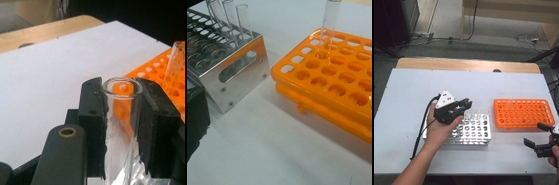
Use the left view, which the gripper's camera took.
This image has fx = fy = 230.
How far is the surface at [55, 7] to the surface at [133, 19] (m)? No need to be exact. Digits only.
0.7
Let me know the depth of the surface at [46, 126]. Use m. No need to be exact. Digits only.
0.3
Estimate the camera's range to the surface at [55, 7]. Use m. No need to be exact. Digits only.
1.7
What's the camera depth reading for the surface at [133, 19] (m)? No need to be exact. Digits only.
1.3
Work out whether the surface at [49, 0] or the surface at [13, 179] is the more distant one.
surface at [49, 0]
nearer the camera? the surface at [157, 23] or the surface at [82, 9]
surface at [157, 23]
